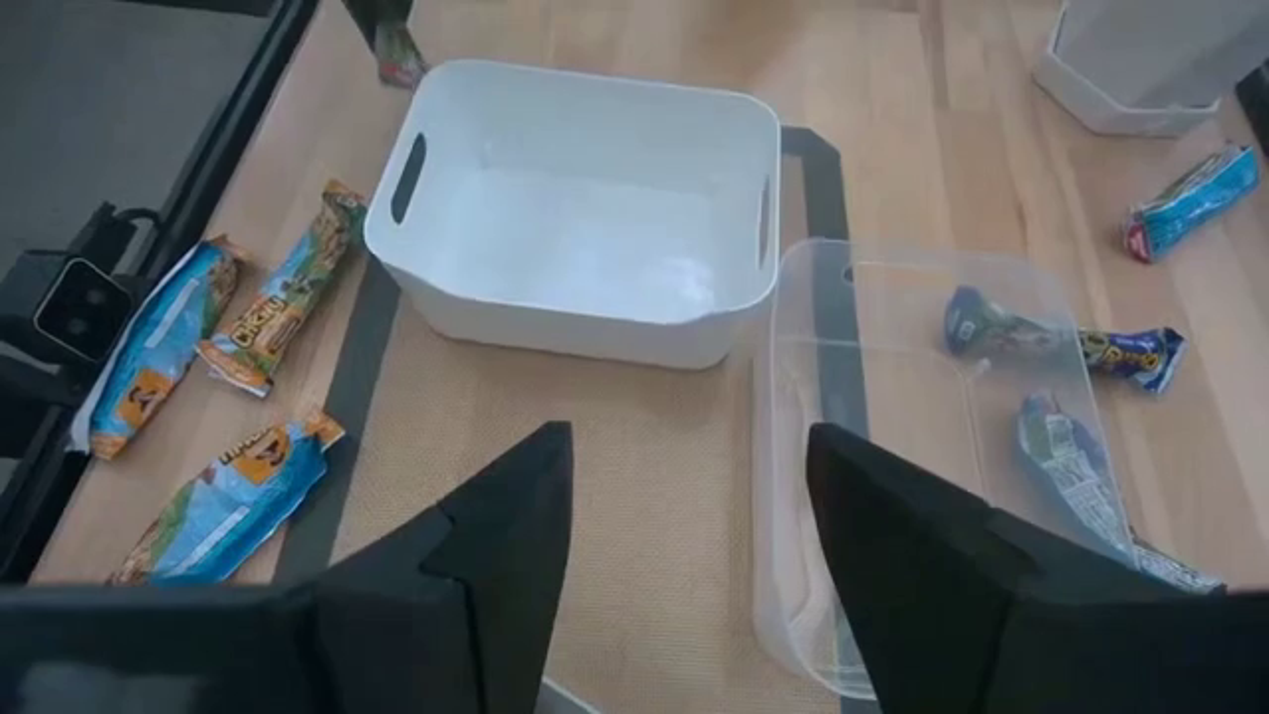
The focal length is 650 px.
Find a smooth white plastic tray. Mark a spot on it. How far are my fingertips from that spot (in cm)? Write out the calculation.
Where the fingertips would meet: pixel (696, 467), depth ≈ 10.9 cm
Smooth white plastic tray: pixel (576, 217), depth ≈ 40.6 cm
Ahead = object depth - fingertip depth = 40.6 - 10.9 = 29.7 cm
Right of the fingertips ≈ -4.6 cm
Down from the fingertips ≈ -10.6 cm
Total distance = sqrt(ahead^2 + right^2 + down^2) = sqrt(29.7^2 + (-4.6)^2 + (-10.6)^2) = 31.9 cm
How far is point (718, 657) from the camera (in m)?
0.301
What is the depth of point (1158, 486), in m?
0.349
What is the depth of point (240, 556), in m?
0.307
